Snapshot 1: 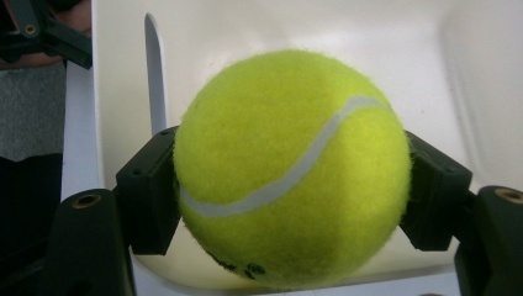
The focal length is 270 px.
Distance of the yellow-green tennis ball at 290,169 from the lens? 5.7 cm
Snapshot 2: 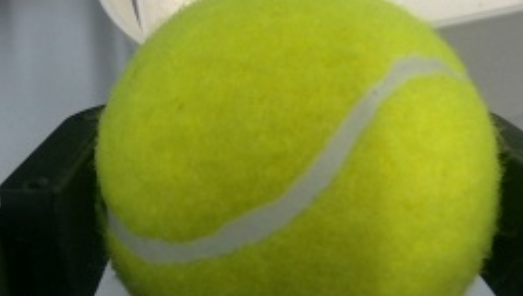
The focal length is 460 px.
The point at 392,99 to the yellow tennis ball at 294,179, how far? 1.6 cm
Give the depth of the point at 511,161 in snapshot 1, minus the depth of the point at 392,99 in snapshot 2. 13.9 cm
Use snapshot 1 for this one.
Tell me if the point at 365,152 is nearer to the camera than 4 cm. no
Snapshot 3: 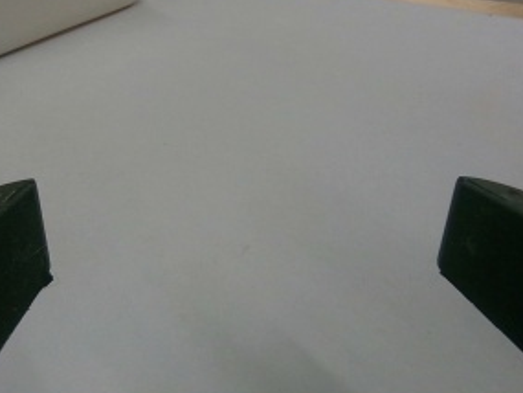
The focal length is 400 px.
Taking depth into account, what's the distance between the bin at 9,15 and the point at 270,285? 38.2 cm
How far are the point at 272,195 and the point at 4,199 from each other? 14.9 cm
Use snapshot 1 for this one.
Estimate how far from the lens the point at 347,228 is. 5.9 cm
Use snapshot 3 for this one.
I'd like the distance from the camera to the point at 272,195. 21.1 cm
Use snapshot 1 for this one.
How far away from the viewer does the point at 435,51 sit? 23.8 cm
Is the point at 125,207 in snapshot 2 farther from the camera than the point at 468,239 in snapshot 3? no
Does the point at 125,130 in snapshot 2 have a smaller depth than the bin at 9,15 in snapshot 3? yes
